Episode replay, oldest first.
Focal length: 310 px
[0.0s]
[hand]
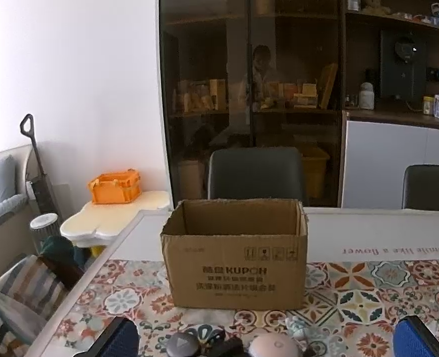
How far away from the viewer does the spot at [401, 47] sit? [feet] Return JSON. {"value_ft": 4.4}
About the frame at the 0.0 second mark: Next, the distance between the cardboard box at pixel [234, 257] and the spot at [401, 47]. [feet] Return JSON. {"value_ft": 5.0}
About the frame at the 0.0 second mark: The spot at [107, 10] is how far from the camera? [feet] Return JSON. {"value_ft": 5.5}
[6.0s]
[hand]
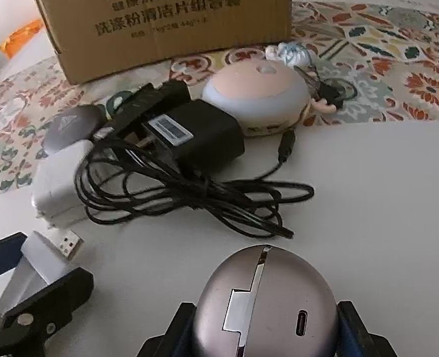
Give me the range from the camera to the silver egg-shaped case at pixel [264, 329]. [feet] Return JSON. {"value_ft": 0.3}
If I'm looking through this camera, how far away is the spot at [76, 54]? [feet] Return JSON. {"value_ft": 0.9}
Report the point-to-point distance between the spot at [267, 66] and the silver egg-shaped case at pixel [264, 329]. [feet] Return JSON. {"value_ft": 0.5}
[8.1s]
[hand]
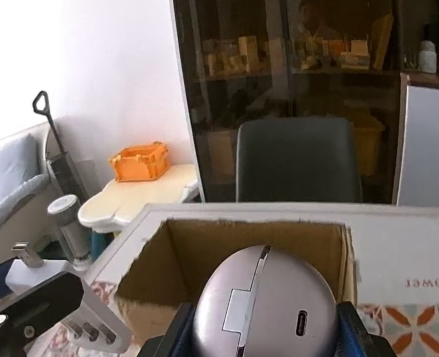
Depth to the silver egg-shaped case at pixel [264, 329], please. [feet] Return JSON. {"value_ft": 0.3}
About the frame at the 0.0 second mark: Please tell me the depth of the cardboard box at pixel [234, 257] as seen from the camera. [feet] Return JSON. {"value_ft": 1.5}
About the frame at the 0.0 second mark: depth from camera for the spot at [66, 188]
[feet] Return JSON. {"value_ft": 6.8}
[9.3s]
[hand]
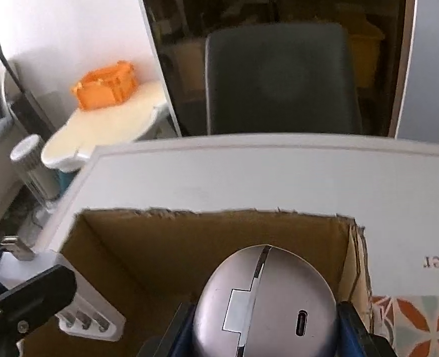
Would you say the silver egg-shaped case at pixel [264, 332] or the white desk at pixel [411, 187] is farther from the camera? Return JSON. {"value": "white desk"}
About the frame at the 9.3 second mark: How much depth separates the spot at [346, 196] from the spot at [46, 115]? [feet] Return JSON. {"value_ft": 4.2}
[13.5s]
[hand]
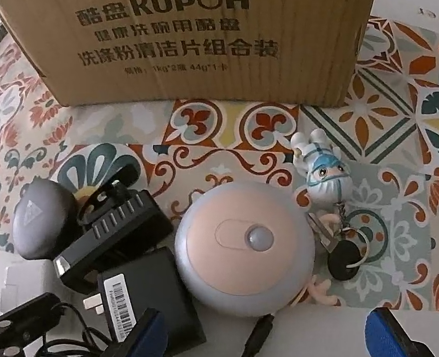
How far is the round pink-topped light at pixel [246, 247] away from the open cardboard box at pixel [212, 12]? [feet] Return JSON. {"value_ft": 0.4}
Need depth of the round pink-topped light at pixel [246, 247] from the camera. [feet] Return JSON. {"value_ft": 0.4}
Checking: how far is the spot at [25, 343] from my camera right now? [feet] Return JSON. {"value_ft": 0.3}
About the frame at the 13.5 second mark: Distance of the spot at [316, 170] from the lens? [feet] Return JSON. {"value_ft": 0.5}
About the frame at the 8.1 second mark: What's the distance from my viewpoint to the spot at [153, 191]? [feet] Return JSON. {"value_ft": 4.9}
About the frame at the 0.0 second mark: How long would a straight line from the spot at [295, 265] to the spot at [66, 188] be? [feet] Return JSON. {"value_ft": 6.7}
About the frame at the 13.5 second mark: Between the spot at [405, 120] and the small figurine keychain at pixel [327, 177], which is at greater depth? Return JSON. {"value": "spot at [405, 120]"}
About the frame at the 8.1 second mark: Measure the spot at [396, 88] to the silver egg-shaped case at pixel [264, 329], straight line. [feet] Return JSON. {"value_ft": 3.9}
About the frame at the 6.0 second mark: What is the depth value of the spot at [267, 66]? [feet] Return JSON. {"value_ft": 0.6}
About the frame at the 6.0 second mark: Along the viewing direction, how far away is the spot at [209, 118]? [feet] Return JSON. {"value_ft": 0.6}
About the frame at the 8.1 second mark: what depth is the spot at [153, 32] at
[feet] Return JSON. {"value_ft": 5.0}
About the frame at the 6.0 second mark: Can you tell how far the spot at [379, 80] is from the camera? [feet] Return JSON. {"value_ft": 0.8}
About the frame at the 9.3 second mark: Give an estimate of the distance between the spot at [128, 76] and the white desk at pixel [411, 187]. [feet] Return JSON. {"value_ft": 4.5}
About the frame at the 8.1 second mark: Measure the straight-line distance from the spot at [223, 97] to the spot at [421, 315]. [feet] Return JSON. {"value_ft": 3.7}
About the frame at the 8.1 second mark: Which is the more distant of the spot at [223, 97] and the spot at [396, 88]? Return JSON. {"value": "spot at [223, 97]"}
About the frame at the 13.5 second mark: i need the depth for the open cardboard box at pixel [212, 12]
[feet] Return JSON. {"value_ft": 0.5}
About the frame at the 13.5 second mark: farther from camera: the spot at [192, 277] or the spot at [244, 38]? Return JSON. {"value": "spot at [244, 38]"}
